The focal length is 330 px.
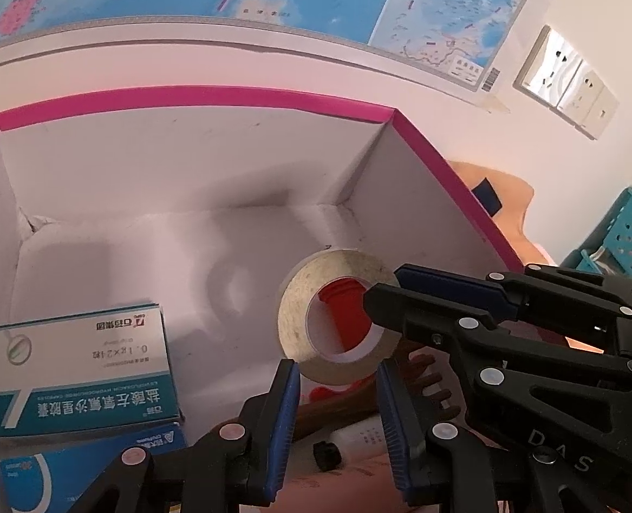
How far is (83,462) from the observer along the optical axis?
0.101 metres

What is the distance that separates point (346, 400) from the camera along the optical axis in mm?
171

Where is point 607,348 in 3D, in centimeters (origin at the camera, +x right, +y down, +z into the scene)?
(11.8, 3.5, 9.3)

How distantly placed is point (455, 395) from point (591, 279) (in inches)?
4.39

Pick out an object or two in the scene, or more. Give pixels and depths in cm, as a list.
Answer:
- open pink-rimmed box (208,92): 18.1 cm

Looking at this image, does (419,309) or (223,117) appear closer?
(419,309)

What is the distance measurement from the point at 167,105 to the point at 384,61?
17.4cm

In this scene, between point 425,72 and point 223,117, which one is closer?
point 223,117

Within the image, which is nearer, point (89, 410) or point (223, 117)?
point (89, 410)

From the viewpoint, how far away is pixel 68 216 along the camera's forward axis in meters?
0.202

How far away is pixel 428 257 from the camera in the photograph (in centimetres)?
21.8

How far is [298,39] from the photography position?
0.211 meters

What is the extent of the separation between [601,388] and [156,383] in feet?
0.595

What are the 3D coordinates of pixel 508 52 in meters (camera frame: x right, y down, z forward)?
(0.184, -0.210, 0.246)

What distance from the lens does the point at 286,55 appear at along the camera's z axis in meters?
0.219

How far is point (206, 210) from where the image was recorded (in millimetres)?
254

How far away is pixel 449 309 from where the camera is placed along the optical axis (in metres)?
0.111

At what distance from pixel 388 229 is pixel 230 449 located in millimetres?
213
